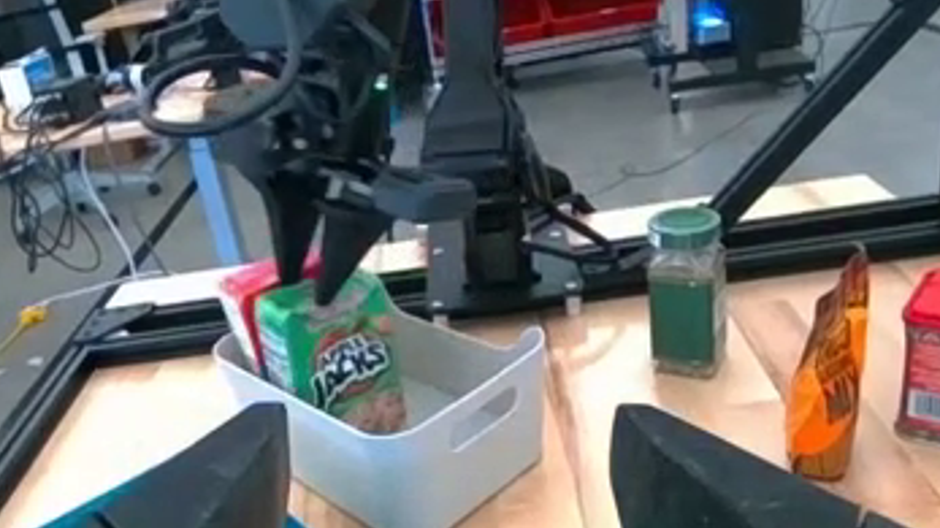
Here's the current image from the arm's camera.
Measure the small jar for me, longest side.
114 millimeters
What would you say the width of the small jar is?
47 millimeters
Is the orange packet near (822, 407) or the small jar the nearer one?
The orange packet
